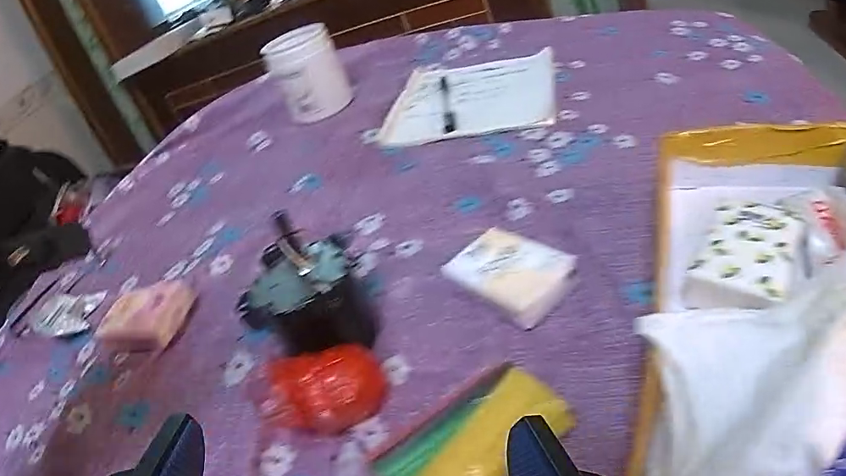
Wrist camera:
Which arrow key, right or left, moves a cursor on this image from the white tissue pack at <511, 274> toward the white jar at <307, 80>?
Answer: left
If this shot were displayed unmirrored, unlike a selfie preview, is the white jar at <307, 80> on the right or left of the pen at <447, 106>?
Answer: left
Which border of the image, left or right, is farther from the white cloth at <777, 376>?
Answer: left
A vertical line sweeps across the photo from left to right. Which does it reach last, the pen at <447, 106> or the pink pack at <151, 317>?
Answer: the pen
